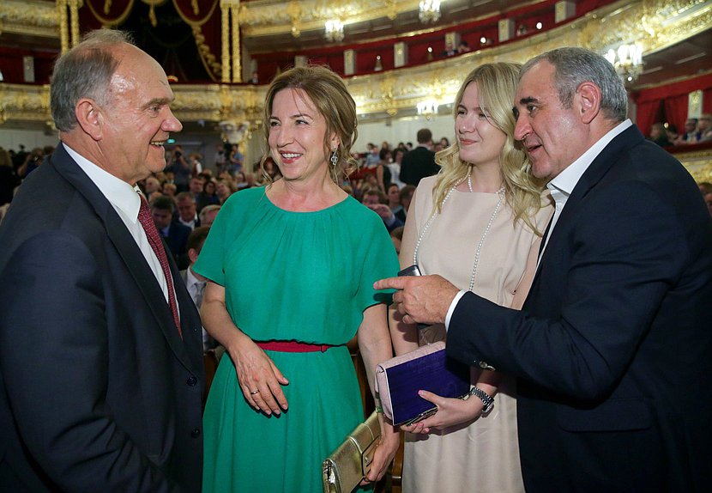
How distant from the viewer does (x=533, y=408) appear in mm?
1675

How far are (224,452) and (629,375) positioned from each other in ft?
4.01

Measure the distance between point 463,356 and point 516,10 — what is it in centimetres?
1522

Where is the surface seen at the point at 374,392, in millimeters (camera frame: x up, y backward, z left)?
(-465, -1979, -59)

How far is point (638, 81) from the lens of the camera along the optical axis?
11.5 meters

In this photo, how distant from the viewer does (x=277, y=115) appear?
2068 millimetres

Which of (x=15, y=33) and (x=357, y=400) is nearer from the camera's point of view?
(x=357, y=400)

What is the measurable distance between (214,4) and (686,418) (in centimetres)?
1975

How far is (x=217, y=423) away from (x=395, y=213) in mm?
4829

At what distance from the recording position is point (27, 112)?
16531mm

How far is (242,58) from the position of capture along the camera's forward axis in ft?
63.2

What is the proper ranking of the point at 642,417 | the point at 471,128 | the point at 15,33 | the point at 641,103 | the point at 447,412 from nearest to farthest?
the point at 642,417 → the point at 447,412 → the point at 471,128 → the point at 641,103 → the point at 15,33

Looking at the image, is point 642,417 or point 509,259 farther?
point 509,259

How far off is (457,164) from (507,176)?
23 cm

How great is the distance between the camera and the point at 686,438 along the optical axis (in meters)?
1.47

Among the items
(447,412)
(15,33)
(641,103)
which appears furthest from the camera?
(15,33)

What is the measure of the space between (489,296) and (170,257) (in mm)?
1087

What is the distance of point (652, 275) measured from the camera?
1.34 m

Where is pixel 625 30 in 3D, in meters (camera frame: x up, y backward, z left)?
(3.27, -9.38, -4.09)

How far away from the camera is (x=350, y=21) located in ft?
57.3

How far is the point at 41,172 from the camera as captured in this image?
1.41m

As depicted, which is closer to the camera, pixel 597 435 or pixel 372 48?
pixel 597 435

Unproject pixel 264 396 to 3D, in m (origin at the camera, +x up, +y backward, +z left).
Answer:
(-0.45, -1.86, 0.27)
